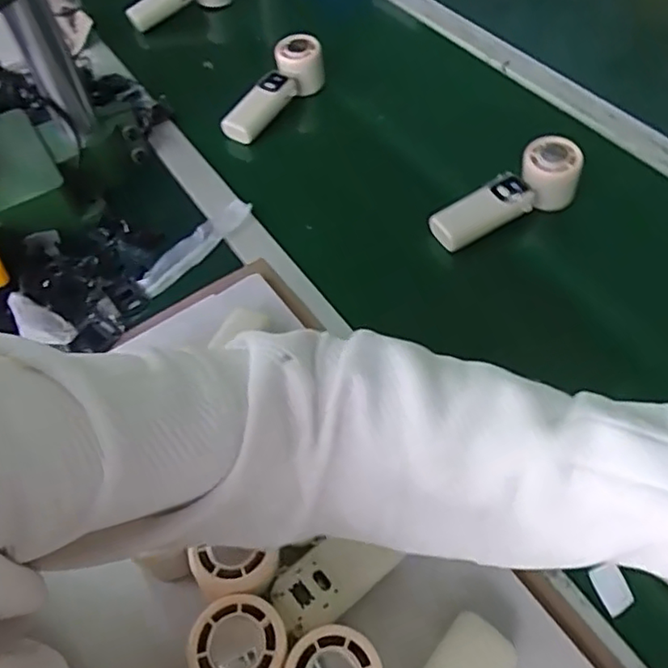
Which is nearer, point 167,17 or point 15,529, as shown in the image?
point 15,529

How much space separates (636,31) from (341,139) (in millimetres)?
490

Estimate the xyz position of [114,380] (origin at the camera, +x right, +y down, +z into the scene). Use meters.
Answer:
(-0.092, 0.019, 0.261)

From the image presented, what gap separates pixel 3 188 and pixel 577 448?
0.60 metres

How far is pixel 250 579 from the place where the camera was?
0.39 meters

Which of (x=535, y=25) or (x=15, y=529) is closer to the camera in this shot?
(x=15, y=529)

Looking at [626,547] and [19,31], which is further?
[19,31]

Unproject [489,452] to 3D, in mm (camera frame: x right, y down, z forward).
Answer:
(68, 51, 271)

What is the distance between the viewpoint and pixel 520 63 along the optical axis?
77.4 centimetres

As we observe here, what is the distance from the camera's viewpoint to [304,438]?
0.29m

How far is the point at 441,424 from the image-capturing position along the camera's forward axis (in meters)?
0.28

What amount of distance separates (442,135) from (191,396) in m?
0.55

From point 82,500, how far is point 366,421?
0.394ft

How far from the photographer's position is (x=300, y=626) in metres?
0.39

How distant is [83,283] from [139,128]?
228mm

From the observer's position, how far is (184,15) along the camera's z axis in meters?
0.90

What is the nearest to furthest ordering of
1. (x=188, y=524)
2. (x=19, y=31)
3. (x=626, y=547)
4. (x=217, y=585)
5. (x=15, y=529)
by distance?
(x=15, y=529), (x=626, y=547), (x=188, y=524), (x=217, y=585), (x=19, y=31)

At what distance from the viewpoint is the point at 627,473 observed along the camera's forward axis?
0.832 feet

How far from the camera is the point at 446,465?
0.27 m

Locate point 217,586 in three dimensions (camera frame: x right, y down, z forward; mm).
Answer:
(-71, 152, 385)

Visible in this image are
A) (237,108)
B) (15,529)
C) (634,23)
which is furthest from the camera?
(634,23)

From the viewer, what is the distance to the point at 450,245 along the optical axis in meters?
0.60

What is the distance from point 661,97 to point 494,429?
0.80 m
